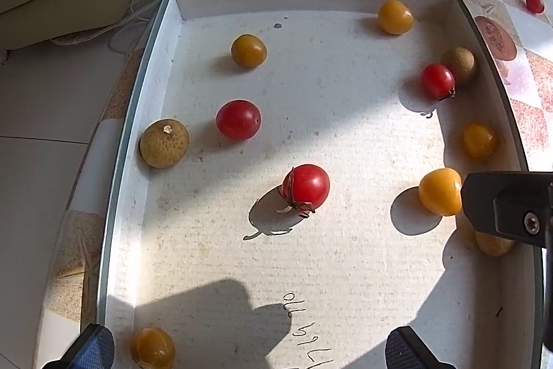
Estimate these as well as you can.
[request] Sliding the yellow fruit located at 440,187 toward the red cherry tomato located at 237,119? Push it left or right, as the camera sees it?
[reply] left
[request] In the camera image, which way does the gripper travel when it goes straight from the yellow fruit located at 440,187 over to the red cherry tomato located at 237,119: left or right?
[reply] left
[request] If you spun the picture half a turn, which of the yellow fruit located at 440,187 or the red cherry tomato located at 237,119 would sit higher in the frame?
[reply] the yellow fruit
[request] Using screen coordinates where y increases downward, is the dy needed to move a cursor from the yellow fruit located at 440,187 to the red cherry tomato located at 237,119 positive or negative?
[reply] negative
